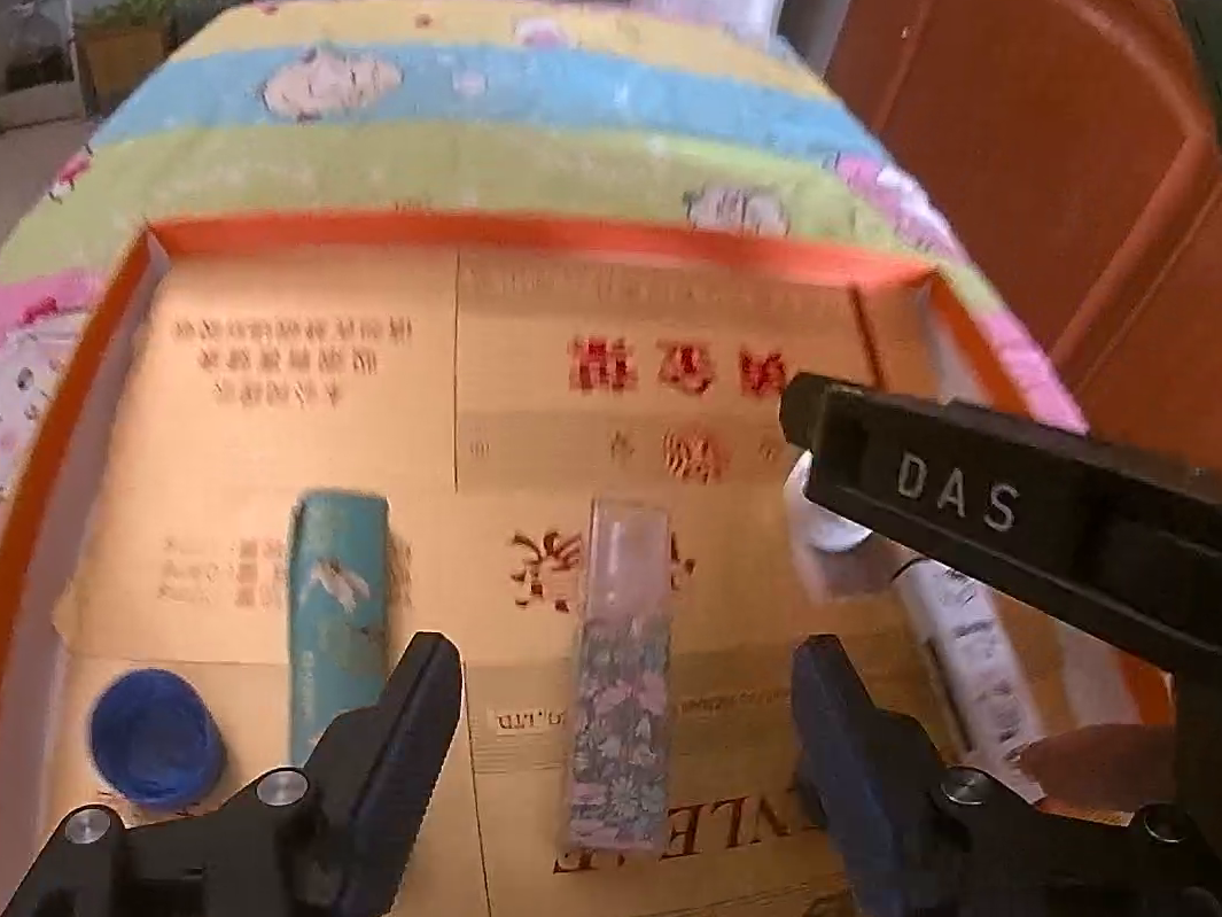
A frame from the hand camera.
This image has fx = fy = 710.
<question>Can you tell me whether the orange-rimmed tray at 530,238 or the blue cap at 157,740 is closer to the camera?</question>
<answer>blue cap</answer>
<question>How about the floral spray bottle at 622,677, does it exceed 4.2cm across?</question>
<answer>no</answer>
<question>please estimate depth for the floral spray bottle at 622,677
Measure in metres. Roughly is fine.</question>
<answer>0.14</answer>
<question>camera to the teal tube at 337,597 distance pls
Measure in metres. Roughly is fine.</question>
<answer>0.14</answer>
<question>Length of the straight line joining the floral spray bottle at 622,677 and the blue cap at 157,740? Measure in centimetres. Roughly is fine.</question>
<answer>10</answer>
